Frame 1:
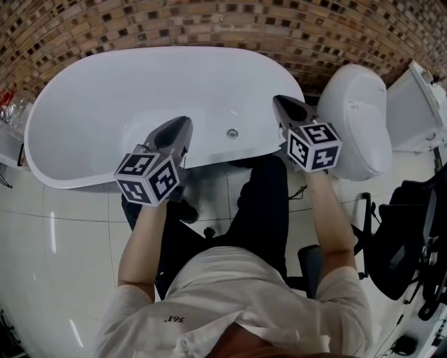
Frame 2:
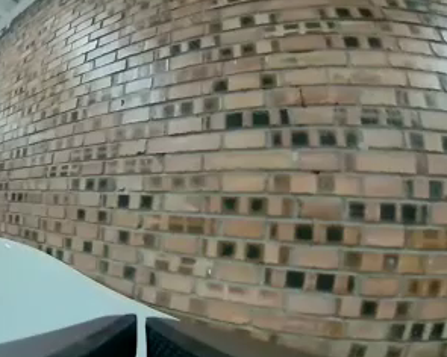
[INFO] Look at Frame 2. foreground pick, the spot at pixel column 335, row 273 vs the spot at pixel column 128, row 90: The spot at pixel column 335, row 273
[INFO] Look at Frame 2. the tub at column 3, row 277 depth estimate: 54cm
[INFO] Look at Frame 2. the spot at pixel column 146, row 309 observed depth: 59cm
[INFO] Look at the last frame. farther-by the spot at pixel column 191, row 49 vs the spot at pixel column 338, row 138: 13cm
